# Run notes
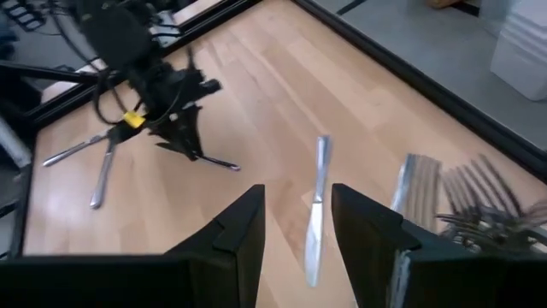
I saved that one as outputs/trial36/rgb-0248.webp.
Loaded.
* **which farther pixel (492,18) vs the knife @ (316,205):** Pixel (492,18).
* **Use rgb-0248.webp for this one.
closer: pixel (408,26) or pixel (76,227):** Pixel (76,227).
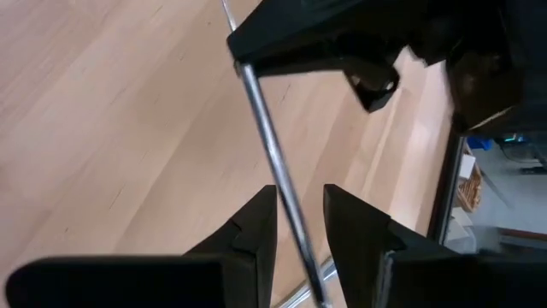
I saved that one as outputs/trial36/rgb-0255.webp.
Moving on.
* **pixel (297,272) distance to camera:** 288 millimetres.
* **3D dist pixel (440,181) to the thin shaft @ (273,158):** 440 millimetres.
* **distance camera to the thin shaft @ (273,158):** 113 millimetres.
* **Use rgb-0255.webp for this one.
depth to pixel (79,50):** 202 millimetres.
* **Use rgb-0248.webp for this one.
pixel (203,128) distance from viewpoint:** 526 millimetres.
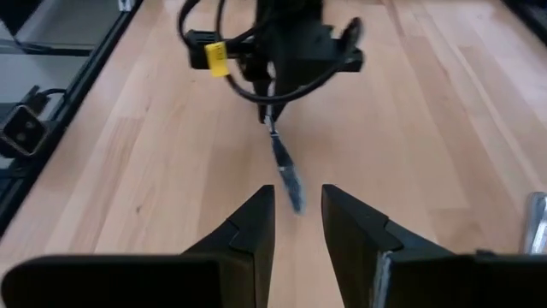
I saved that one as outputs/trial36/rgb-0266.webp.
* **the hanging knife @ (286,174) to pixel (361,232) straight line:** 237 millimetres.
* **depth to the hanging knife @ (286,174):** 307 millimetres.
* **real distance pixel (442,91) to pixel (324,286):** 322 millimetres.
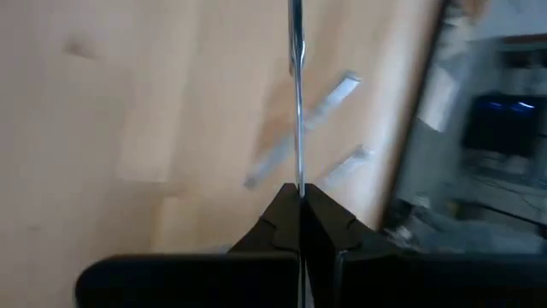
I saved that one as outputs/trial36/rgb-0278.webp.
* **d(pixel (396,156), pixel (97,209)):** 450 millimetres.
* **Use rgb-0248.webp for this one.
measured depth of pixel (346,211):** 90 millimetres.
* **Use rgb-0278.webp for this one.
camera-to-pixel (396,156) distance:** 492 millimetres.
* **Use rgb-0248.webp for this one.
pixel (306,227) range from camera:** 367 millimetres.
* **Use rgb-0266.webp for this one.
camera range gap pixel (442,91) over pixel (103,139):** 60 millimetres.
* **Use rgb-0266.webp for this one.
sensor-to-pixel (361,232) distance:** 70 millimetres.
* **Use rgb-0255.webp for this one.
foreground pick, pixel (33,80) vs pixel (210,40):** Pixel (33,80).
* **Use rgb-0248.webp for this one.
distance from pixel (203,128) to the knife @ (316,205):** 268 millimetres.
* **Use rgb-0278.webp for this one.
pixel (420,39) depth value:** 462 millimetres.
